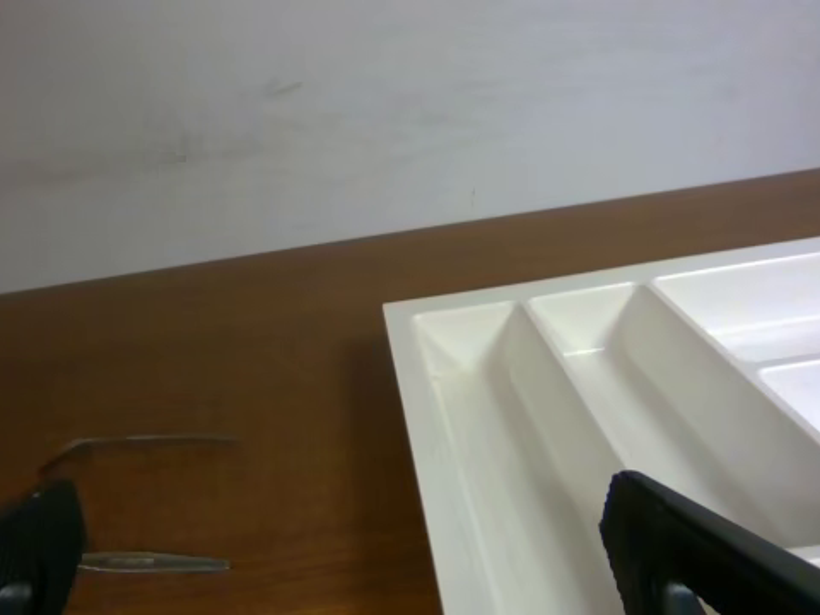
Along the line the hand is pointing, how far ahead of the fingertips does the tray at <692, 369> lie? In inches, please. Tell me briefly.
7.7in more.
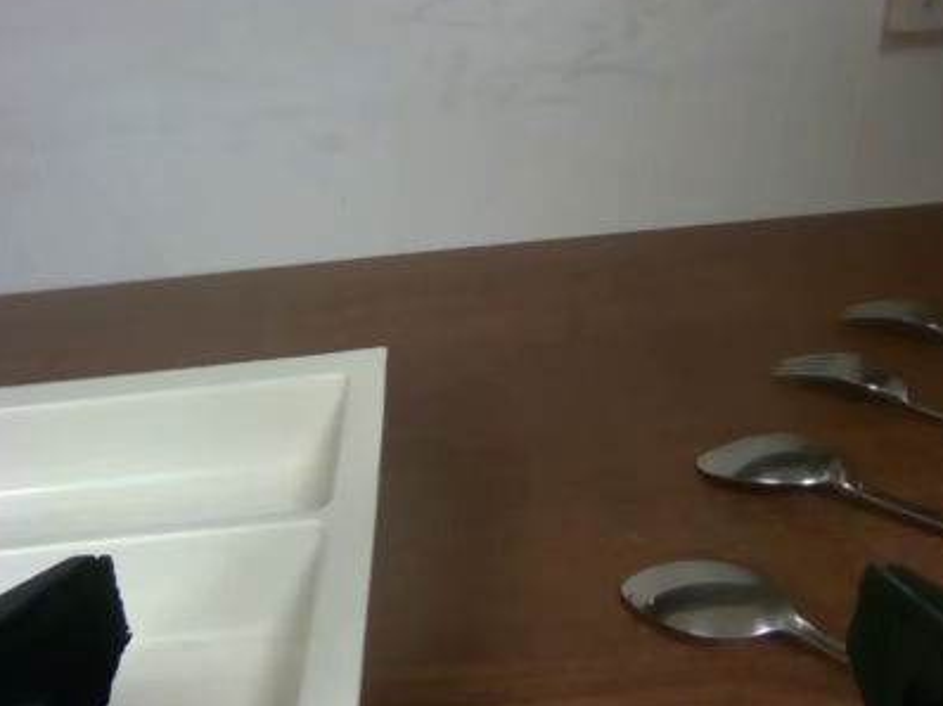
Along the line the hand is pointing, how far ahead of the fingertips does the shiny metal spoon at <709, 600> lie? In inches, please. Tell me briefly.
6.3in more.
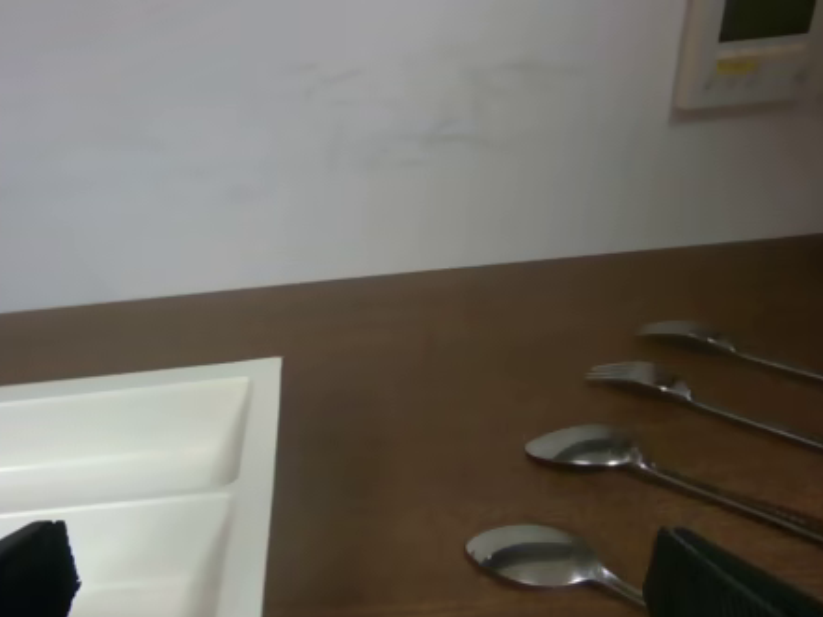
Along the line the hand is pointing, how far ahead of the fingertips does the shiny metal spoon at <535, 556> lie? In inches, please. Tell me briefly.
6.3in more.
